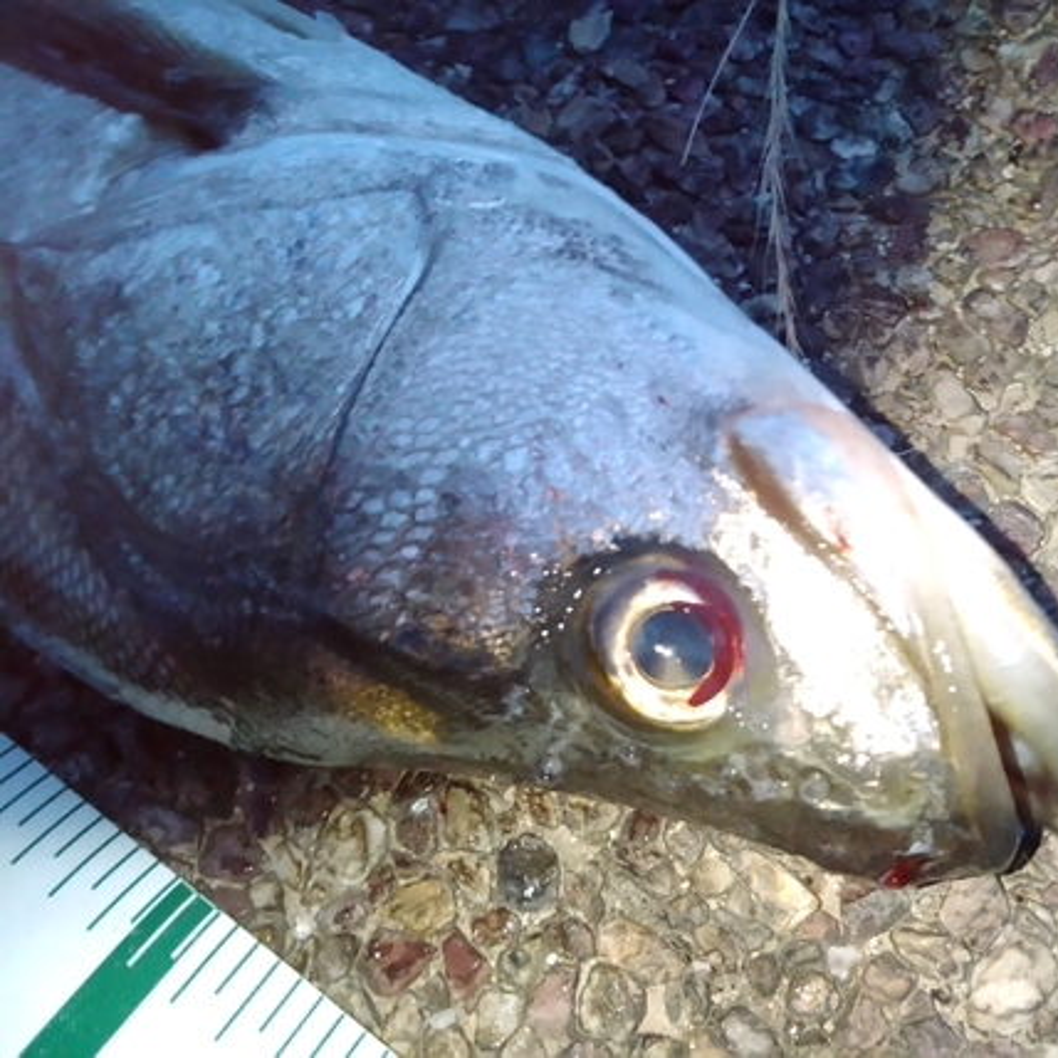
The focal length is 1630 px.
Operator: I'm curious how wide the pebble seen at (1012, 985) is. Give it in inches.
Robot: Around 0.4 in.
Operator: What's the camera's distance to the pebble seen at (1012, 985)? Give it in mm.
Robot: Around 248 mm.
